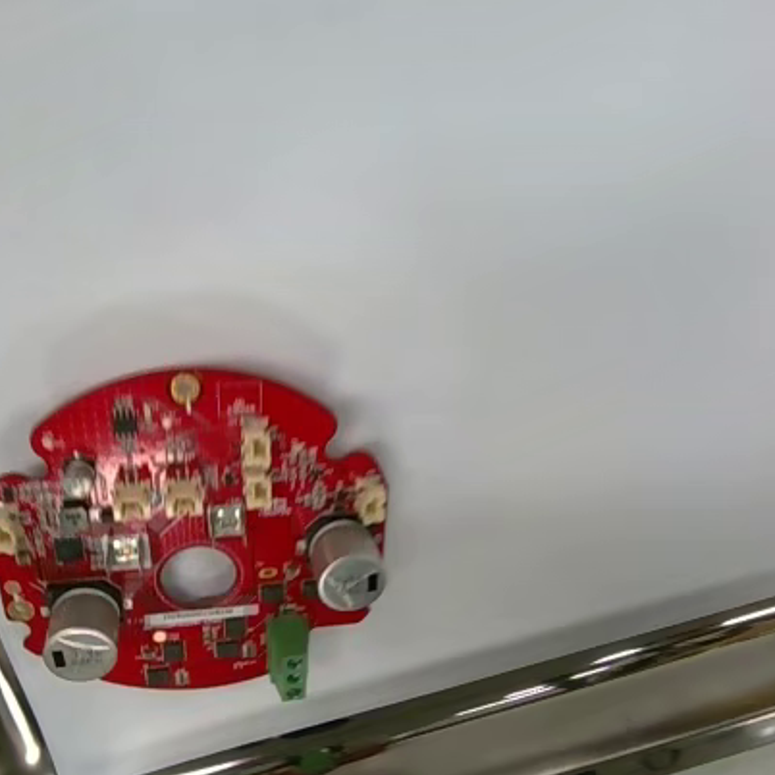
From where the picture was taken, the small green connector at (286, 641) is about 18.8cm away.
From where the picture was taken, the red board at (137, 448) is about 16.3cm away.
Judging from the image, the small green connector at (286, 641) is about 2.2cm long.
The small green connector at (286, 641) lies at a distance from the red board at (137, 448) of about 6.2cm.
